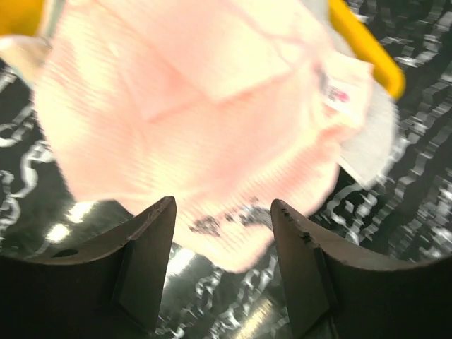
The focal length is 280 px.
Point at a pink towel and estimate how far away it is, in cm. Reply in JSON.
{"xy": [191, 113], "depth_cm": 19.8}
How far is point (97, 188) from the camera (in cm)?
23.2
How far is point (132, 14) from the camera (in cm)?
20.0
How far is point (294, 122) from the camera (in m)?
0.233
